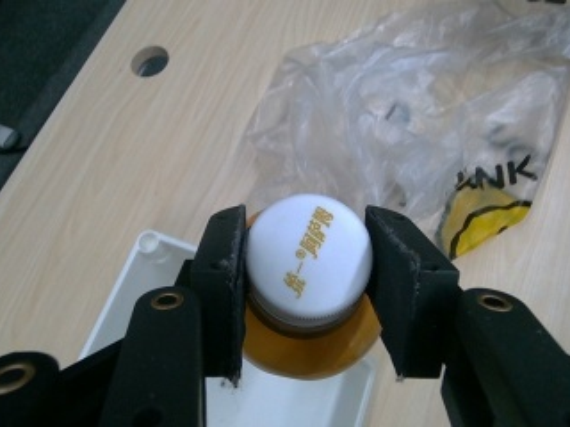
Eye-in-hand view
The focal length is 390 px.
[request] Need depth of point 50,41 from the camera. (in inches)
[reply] about 57.7 in
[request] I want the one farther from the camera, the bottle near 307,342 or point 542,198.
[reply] point 542,198
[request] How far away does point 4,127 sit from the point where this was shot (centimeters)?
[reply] about 130.5 cm
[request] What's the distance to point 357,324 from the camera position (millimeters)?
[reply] about 98 mm
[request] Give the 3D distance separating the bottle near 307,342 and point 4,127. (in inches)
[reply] about 62.7 in
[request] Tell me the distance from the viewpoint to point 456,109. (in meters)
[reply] about 0.376 m
